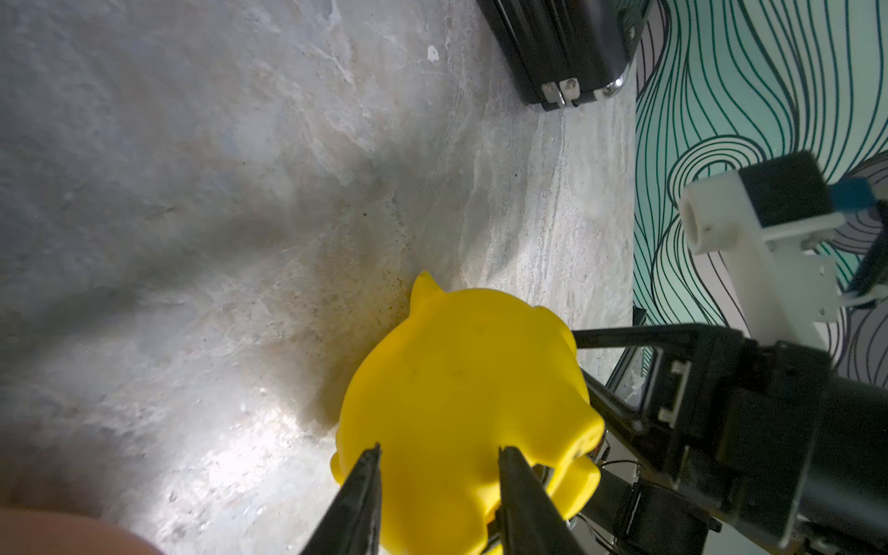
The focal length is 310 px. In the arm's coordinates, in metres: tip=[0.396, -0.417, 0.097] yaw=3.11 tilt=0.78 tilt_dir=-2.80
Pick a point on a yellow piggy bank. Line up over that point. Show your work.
Yellow piggy bank: pixel (466, 384)
Where the gripper would land: (400, 427)
Offset right in the picture ≈ 0.023 m
Offset up in the picture ≈ 0.012 m
Picture right, in the arm's axes = (cos(yaw), sin(yaw)) = (cos(3.11), sin(3.11)) = (-1.000, 0.032)
Picture up, in the arm's axes = (-sin(yaw), cos(yaw)) = (-0.032, -1.000)
Move = offset right × picture right + offset up × picture up = 0.023 × (-1.000, 0.032) + 0.012 × (-0.032, -1.000) = (-0.023, -0.011) m
New position = tip + move = (0.396, -0.417) + (-0.023, -0.011) = (0.373, -0.428) m
Distance to move = √((-0.023)² + (-0.011)²) = 0.025 m
Lined up already (within 0.02 m)? 0.025 ≥ 0.02, so no
